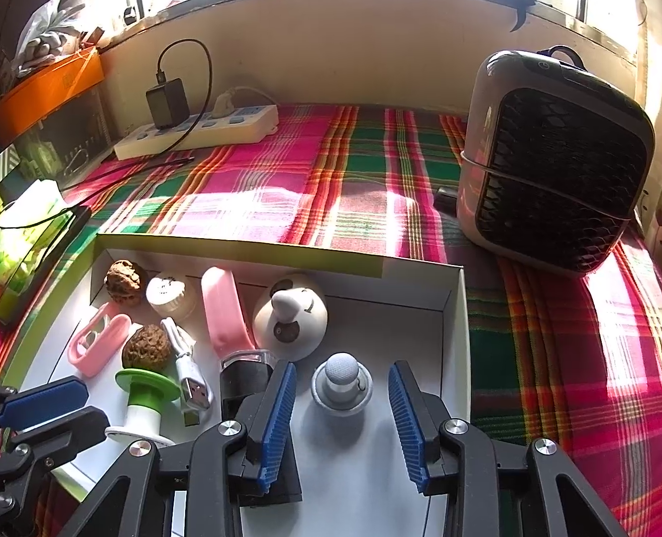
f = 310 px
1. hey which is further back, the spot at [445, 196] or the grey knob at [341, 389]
the spot at [445, 196]
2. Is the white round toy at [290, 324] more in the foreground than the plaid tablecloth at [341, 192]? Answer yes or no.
yes
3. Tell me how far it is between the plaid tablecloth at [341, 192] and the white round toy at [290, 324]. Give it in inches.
approximately 5.5 in
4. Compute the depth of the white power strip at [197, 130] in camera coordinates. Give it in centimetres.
approximately 32.7 cm
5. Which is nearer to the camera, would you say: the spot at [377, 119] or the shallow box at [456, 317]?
the shallow box at [456, 317]
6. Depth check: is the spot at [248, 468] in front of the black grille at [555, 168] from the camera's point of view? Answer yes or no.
yes
